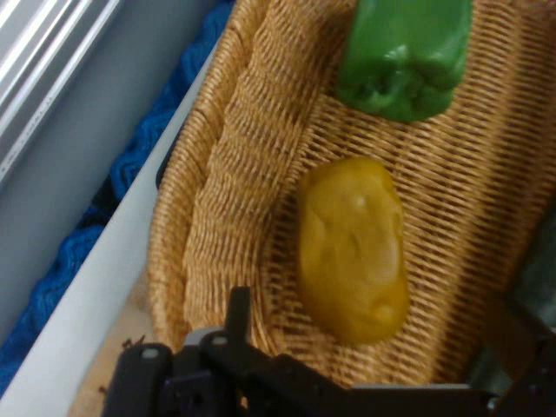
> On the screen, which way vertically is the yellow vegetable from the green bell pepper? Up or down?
Down.
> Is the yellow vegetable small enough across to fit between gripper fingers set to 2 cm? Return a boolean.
False
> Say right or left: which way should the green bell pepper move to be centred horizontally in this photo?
Left.
